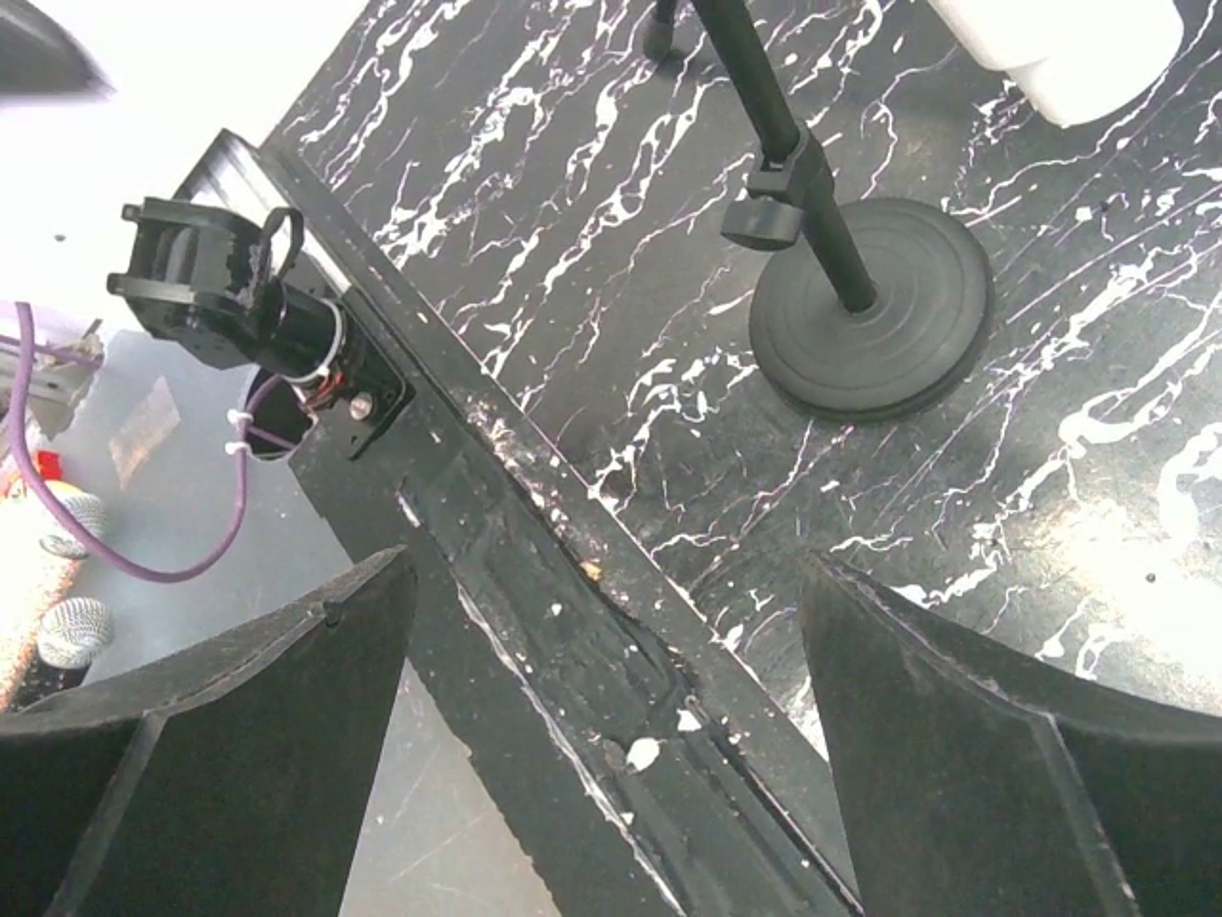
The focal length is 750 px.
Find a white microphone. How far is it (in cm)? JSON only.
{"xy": [79, 629], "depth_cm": 58.5}
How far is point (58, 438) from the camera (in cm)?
73.1
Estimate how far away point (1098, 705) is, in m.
0.07
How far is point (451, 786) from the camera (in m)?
0.42
